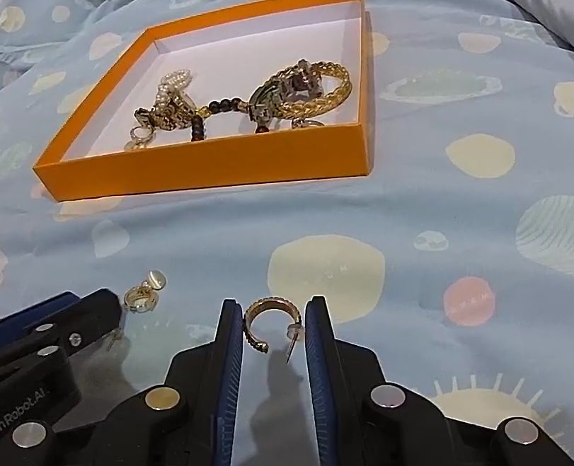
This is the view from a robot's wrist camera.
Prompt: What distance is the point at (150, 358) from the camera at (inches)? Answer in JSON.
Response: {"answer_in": 6.8}

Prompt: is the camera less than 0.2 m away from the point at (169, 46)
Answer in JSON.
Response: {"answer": false}

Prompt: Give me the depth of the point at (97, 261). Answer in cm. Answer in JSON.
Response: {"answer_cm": 21.6}

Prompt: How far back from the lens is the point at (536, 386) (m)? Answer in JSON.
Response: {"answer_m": 0.124}

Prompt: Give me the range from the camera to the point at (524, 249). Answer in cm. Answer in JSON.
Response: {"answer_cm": 15.7}

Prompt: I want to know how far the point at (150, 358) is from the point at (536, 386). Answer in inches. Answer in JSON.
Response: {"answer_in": 5.8}

